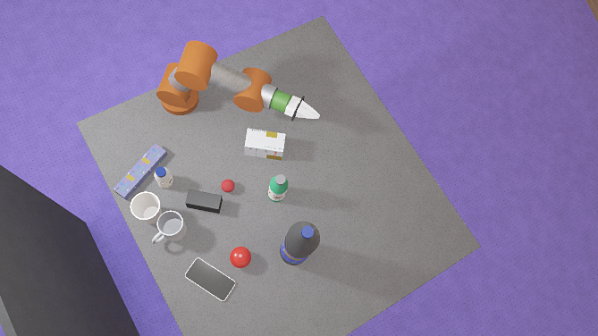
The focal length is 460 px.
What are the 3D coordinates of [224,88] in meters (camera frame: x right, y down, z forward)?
(-0.219, -0.233, 1.356)

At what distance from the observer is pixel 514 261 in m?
2.482

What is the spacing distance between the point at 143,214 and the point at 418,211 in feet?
2.874

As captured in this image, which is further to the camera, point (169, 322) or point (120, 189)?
point (169, 322)

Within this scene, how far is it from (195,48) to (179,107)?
0.274 metres

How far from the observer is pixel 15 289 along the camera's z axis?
3.598ft

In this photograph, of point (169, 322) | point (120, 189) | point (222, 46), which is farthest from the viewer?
point (222, 46)

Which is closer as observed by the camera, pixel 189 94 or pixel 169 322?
pixel 189 94

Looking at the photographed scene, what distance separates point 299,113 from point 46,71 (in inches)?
70.98

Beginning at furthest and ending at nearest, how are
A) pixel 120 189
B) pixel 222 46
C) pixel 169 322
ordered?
1. pixel 222 46
2. pixel 169 322
3. pixel 120 189

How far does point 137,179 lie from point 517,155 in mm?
2205

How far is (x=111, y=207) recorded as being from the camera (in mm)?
2315

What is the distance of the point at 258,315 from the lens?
1346 millimetres

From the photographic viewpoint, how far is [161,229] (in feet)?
4.448

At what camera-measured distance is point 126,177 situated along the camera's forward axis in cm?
139.8

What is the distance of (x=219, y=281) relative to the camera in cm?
135.6

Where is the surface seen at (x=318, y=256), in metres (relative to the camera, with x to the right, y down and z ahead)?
(0.060, 0.277, 1.424)

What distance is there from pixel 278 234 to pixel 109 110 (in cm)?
68.2

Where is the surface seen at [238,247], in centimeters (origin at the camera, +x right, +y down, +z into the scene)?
(-18.1, 23.5, 136.2)

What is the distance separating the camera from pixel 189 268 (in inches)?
53.47

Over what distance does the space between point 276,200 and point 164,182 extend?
34.3 centimetres

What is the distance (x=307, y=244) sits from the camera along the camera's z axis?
1.161 metres
